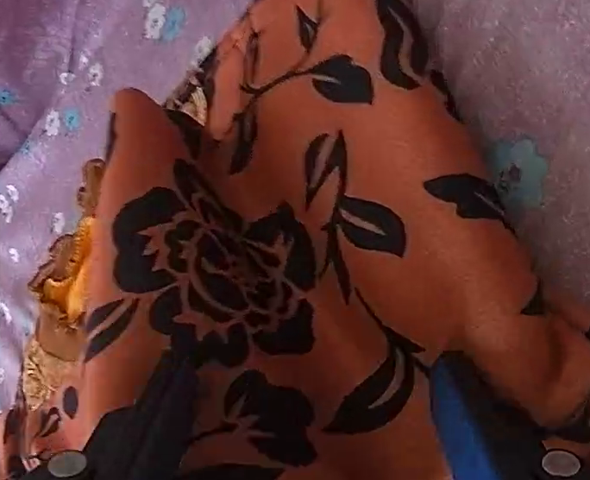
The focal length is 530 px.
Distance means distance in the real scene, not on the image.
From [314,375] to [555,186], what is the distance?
79mm

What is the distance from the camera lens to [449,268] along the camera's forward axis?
0.390 feet

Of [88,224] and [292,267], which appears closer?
[292,267]

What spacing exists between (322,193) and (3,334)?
47.5 cm

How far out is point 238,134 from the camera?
0.196 m

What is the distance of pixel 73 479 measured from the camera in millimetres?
74

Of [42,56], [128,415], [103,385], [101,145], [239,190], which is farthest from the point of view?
[42,56]

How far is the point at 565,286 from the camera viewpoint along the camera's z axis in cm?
11.5

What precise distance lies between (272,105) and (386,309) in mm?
83

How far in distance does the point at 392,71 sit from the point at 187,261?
0.077 metres

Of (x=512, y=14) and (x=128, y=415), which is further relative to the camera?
(x=512, y=14)

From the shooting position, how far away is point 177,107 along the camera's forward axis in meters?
0.250

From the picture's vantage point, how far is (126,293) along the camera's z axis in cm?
13.2

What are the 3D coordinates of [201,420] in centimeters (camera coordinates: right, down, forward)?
(-2.2, 4.3, 12.0)

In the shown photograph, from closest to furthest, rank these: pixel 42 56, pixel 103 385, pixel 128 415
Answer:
pixel 128 415
pixel 103 385
pixel 42 56

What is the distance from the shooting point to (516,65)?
0.131 meters

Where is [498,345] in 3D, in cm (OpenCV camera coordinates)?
(4.3, 2.3, 10.6)

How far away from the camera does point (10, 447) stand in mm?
353

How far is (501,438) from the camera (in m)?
0.082

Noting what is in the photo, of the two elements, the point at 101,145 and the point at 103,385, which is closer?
the point at 103,385

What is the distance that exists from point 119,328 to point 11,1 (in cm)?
38.8

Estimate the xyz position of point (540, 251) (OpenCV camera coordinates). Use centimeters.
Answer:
(6.0, 0.3, 12.1)

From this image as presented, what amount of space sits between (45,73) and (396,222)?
1.450ft
